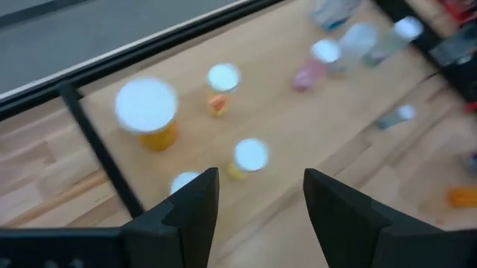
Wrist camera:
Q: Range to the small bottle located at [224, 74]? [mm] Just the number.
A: 206
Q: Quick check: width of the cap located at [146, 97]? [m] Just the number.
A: 0.044
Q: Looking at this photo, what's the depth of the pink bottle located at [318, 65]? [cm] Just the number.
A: 24.3
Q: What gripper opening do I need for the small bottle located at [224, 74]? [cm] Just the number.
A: 2.1
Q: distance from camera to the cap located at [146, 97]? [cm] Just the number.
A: 18.4
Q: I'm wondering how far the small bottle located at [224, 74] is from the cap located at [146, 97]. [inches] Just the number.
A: 2.6
